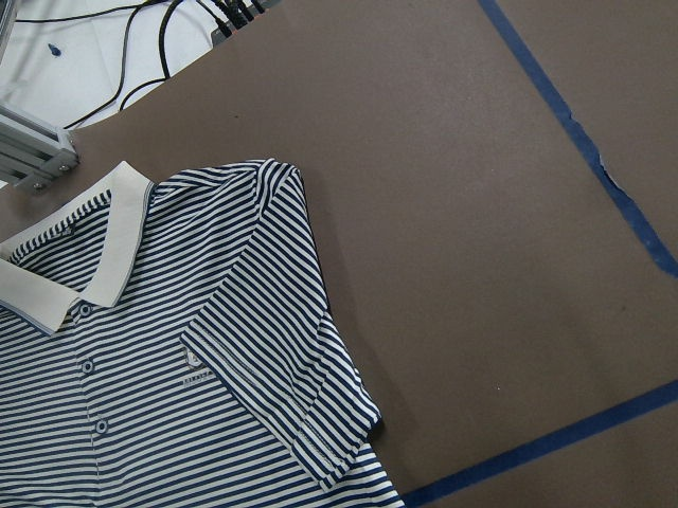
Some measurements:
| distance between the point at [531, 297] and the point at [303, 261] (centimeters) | 15.6 |
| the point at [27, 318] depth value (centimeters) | 43.5 |
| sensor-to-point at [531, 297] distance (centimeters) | 31.3 |
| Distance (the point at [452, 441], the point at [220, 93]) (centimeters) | 33.8 |
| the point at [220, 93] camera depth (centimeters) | 43.3 |
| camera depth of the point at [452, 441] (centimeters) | 31.0 |
